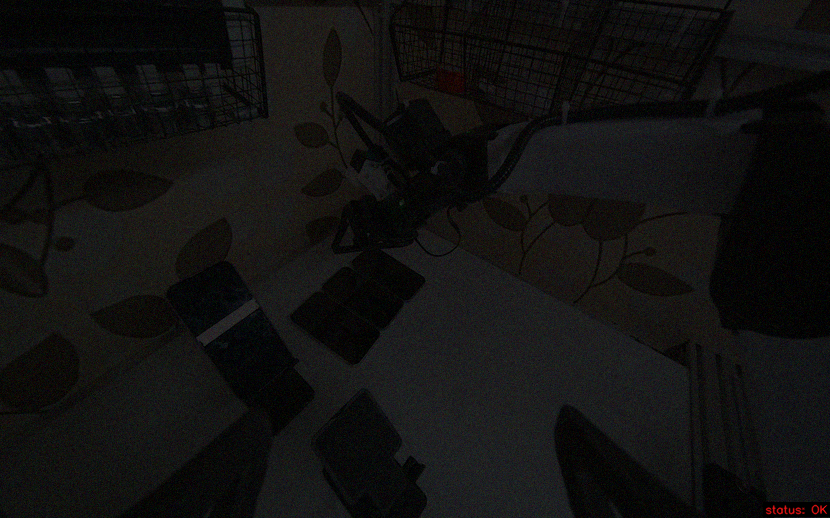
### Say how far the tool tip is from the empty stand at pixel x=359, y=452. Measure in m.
The fingertips are 0.224 m from the empty stand at pixel x=359, y=452.

